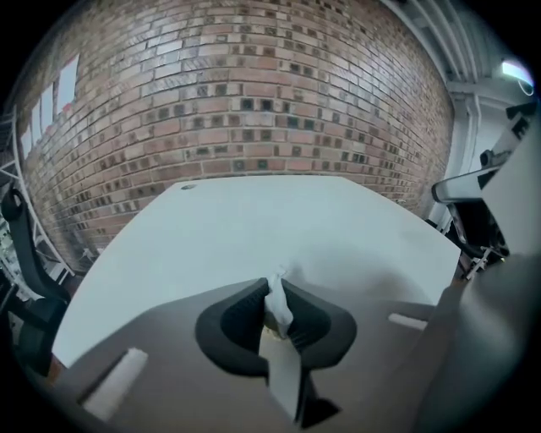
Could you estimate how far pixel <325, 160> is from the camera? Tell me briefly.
Close to 567 millimetres.
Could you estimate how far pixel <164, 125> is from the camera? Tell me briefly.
Close to 339 millimetres.
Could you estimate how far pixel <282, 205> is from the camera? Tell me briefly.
Close to 302 millimetres.
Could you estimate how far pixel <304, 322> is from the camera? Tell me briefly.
Close to 70 millimetres.
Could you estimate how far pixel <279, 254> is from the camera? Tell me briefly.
Close to 174 millimetres.
